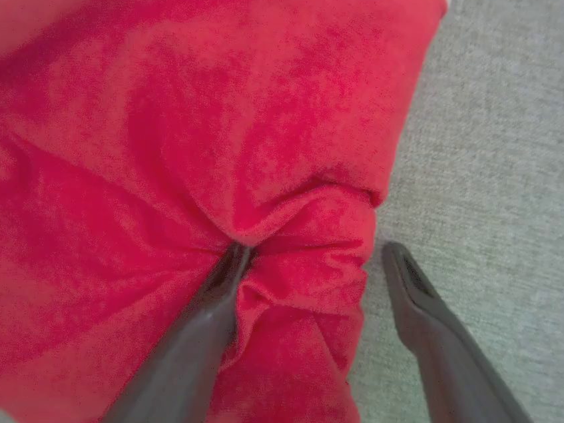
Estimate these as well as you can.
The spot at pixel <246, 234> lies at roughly 3.5 inches from the camera.
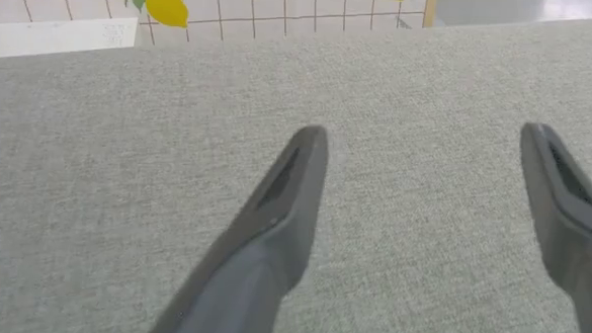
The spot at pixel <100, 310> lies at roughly 6.3 inches from the camera.
